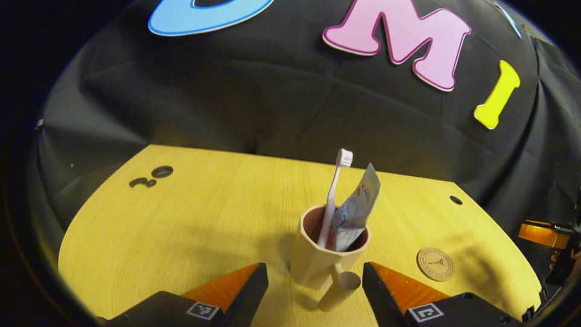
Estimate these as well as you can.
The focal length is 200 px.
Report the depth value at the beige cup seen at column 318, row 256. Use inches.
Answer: Roughly 5.8 in
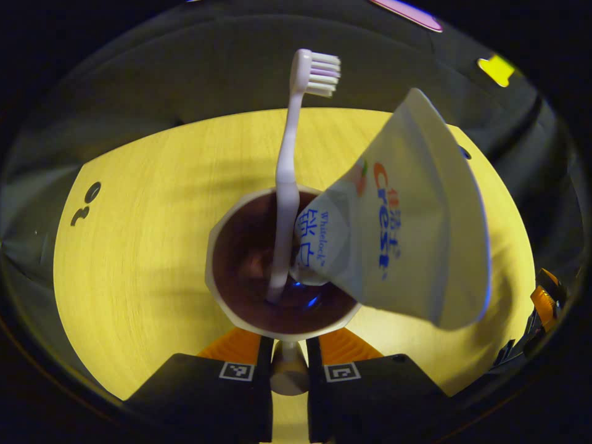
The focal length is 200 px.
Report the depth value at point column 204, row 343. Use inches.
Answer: Roughly 6.1 in
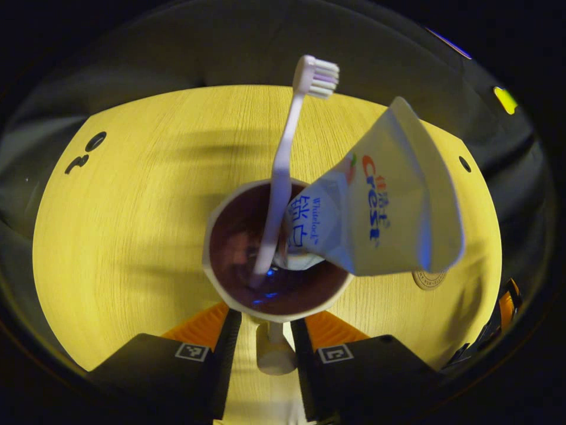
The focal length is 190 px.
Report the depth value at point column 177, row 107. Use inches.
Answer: Roughly 8.9 in
